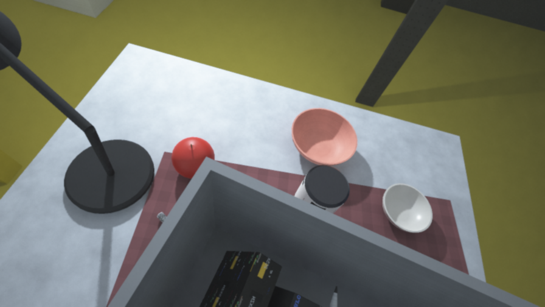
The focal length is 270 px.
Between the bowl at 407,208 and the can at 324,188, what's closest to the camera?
the can
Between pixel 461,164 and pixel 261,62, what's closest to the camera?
pixel 461,164
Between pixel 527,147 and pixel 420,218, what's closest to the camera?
pixel 420,218
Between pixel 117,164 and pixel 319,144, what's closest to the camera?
pixel 117,164
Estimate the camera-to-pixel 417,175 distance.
approximately 23.8 inches
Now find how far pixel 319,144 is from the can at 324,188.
approximately 7.5 inches
